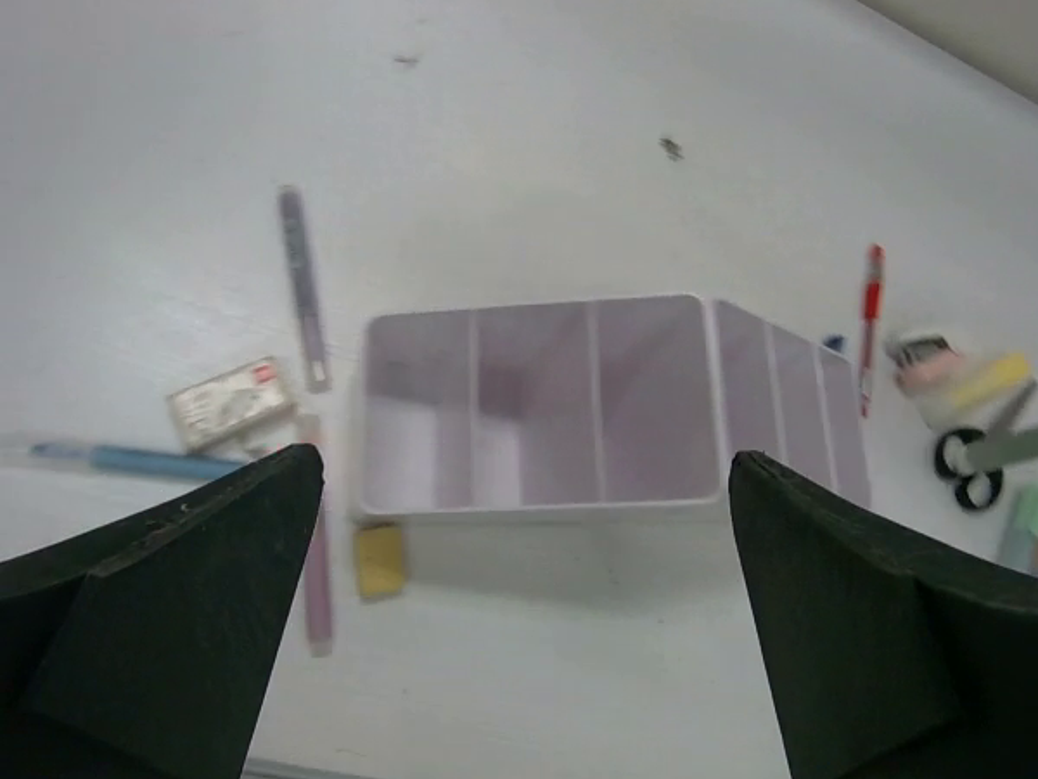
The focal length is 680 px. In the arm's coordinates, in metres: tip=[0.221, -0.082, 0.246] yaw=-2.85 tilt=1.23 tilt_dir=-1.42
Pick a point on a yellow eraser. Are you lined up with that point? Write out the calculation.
Yellow eraser: at (378, 546)
Where the gripper would land, going straight down: (379, 544)
Gap right in the image ≈ -0.001 m
Gap up in the image ≈ -0.001 m
Image right, in the arm's axes = (cos(yaw), sin(yaw)) = (cos(-2.85), sin(-2.85)) = (-0.958, -0.287)
Image up, in the arm's axes = (-sin(yaw), cos(yaw)) = (0.287, -0.958)
Move = gap right * image right + gap up * image up = -0.001 * (-0.958, -0.287) + (-0.001) * (0.287, -0.958) = (0.001, 0.001) m
New position = tip + move = (0.221, -0.082) + (0.001, 0.001) = (0.222, -0.081) m
Length of the move = sqrt(0.001^2 + 0.001^2) = 0.001 m
Lined up (within 0.02 m)? 0.001 < 0.02, so yes
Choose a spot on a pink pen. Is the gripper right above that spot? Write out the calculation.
Pink pen: at (317, 568)
Where the gripper would land, going straight down: (379, 544)
Gap right in the image ≈ -0.029 m
Gap up in the image ≈ -0.012 m
Image right, in the arm's axes = (cos(yaw), sin(yaw)) = (cos(-2.85), sin(-2.85)) = (-0.958, -0.287)
Image up, in the arm's axes = (-sin(yaw), cos(yaw)) = (0.287, -0.958)
Move = gap right * image right + gap up * image up = -0.029 * (-0.958, -0.287) + (-0.012) * (0.287, -0.958) = (0.024, 0.020) m
New position = tip + move = (0.221, -0.082) + (0.024, 0.020) = (0.245, -0.062) m
Length of the move = sqrt(0.024^2 + 0.020^2) = 0.031 m
Lined up (within 0.02 m)? 0.031 >= 0.02, so no
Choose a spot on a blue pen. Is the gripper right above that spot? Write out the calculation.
Blue pen: at (44, 452)
Where the gripper would land, going straight down: (379, 544)
Gap right in the image ≈ -0.158 m
Gap up in the image ≈ 0.038 m
Image right, in the arm's axes = (cos(yaw), sin(yaw)) = (cos(-2.85), sin(-2.85)) = (-0.958, -0.287)
Image up, in the arm's axes = (-sin(yaw), cos(yaw)) = (0.287, -0.958)
Move = gap right * image right + gap up * image up = -0.158 * (-0.958, -0.287) + 0.038 * (0.287, -0.958) = (0.162, 0.009) m
New position = tip + move = (0.221, -0.082) + (0.162, 0.009) = (0.383, -0.073) m
Length of the move = sqrt(0.162^2 + 0.009^2) = 0.162 m
Lined up (within 0.02 m)? 0.162 >= 0.02, so no
